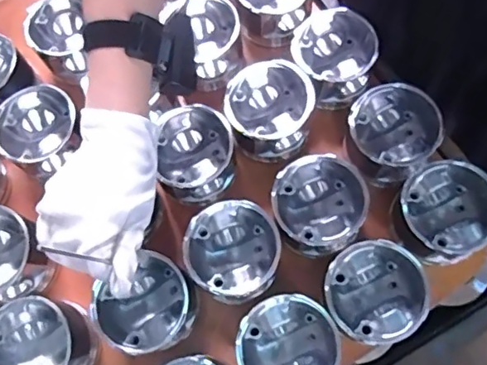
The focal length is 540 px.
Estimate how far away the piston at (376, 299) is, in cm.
52.8
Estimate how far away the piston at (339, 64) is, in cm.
62.8
